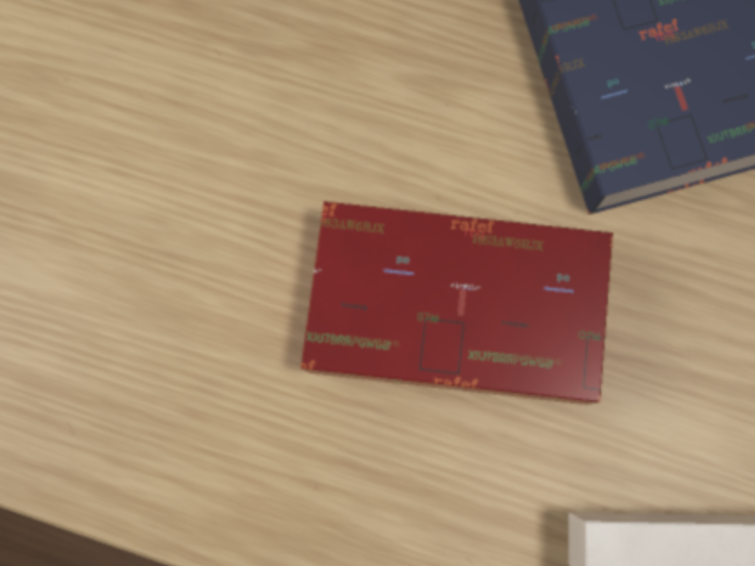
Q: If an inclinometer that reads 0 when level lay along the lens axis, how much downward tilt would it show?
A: 79 degrees
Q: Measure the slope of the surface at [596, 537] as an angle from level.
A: 1 degree
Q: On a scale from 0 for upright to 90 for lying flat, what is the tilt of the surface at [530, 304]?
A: 90 degrees
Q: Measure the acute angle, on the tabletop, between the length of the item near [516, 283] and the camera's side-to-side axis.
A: 7 degrees
